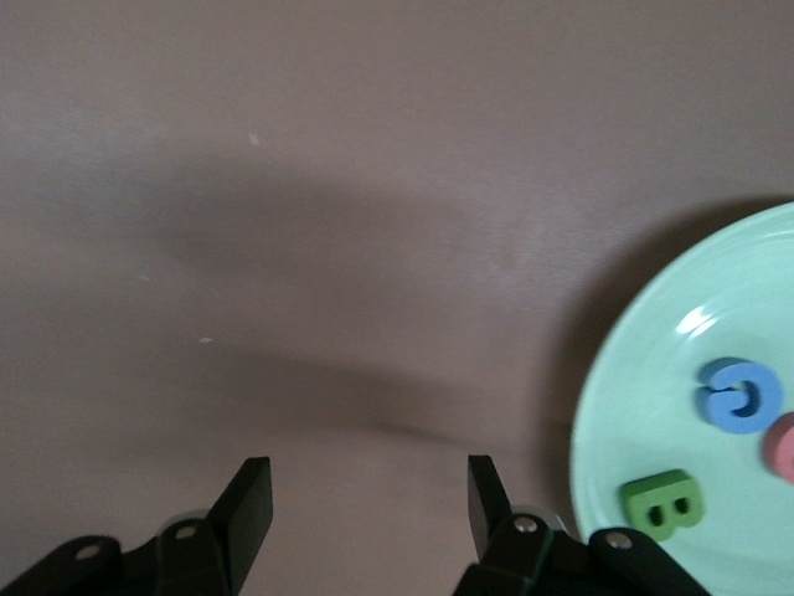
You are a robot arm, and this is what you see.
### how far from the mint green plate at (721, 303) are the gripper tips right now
Roughly 0.154 m.

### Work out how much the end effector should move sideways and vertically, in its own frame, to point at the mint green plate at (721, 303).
0.141 m to the right / 0.055 m up.

